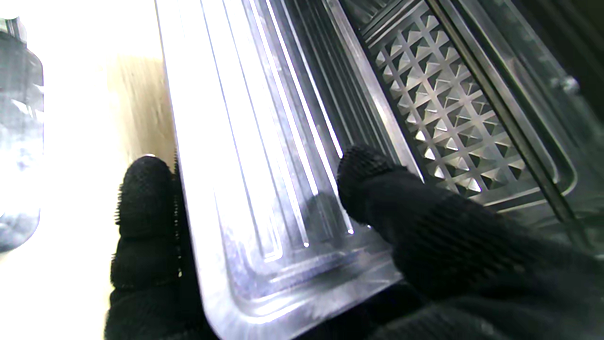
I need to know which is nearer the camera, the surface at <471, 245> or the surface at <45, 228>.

surface at <471, 245>

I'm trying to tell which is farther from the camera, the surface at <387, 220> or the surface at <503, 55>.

surface at <503, 55>

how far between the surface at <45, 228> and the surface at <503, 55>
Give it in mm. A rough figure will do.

323

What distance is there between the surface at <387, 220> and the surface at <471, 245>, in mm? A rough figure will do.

22

